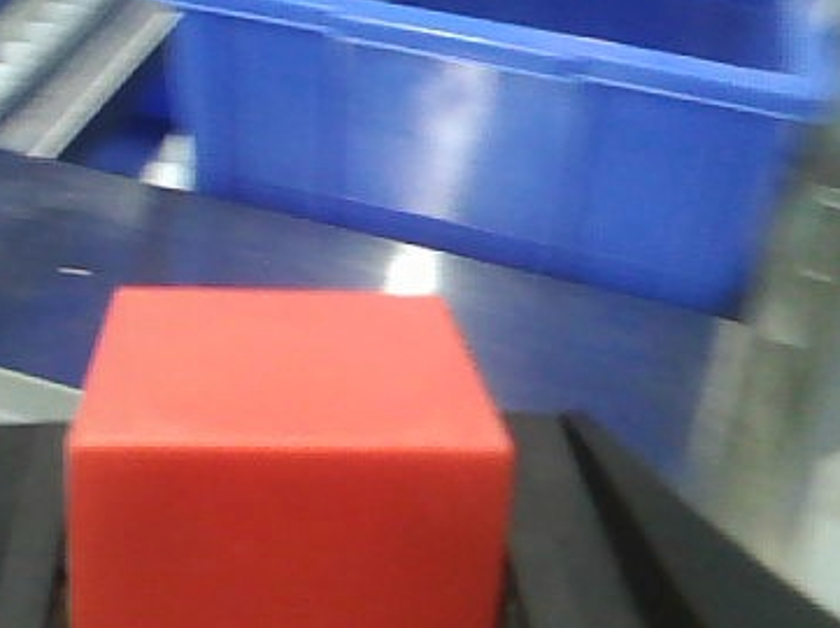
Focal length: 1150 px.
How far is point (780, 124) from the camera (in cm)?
55.6
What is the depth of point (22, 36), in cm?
87.2
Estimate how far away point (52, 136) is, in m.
0.748
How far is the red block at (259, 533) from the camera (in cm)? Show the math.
Physical size ≈ 3.4 cm
Edge pixels: (68, 533), (506, 533)
Size in the image = 506 − 68 = 438 px
Depth = focal length × physical size / size in the image = 1150 × 3.4 / 438 = 8.9 cm
